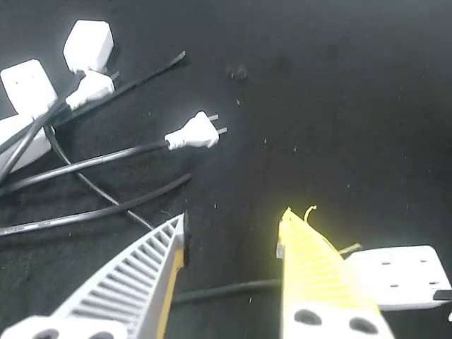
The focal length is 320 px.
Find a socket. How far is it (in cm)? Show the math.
Position in the image: (395, 277)
Opposite edges: (397, 247), (401, 309)
Size in the image = sqrt((401 - 397)^2 + (309 - 247)^2) = 62 px
Actual size ≈ 3.2 cm
Depth = focal length * actual size / size in the image = 320 * 3.2 / 62 = 16.5 cm
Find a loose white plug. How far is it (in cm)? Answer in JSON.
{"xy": [193, 132], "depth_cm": 22.8}
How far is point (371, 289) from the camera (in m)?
0.169
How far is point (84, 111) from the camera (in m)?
0.255
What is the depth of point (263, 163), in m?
0.237
